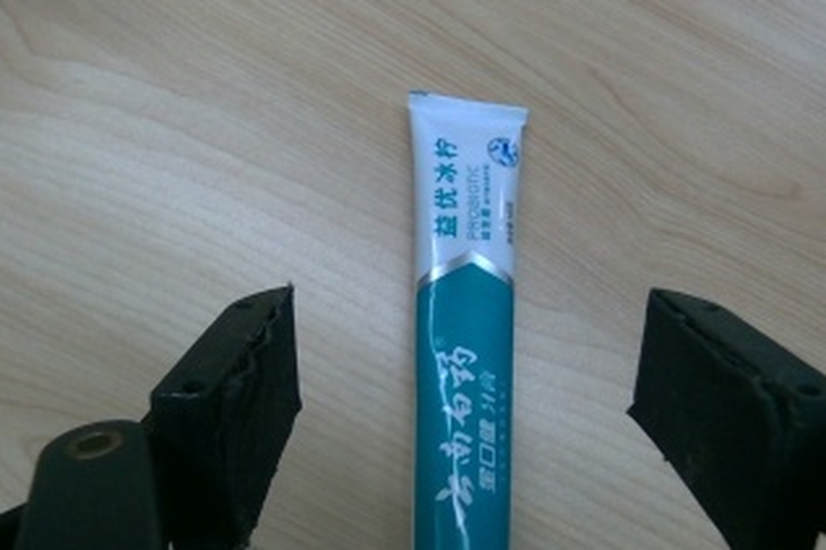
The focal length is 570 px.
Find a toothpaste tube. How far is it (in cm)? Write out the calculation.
Pixel: (467, 134)
Opposite edges: (418, 346), (512, 346)
Span in pixels = 512 - 418 = 94 px
Physical span ≈ 3.1 cm
Depth = focal length * physical span / span in pixels = 570 * 3.1 / 94 = 18.8 cm
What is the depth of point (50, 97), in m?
0.209
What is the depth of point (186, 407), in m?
0.067
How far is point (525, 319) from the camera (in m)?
0.210
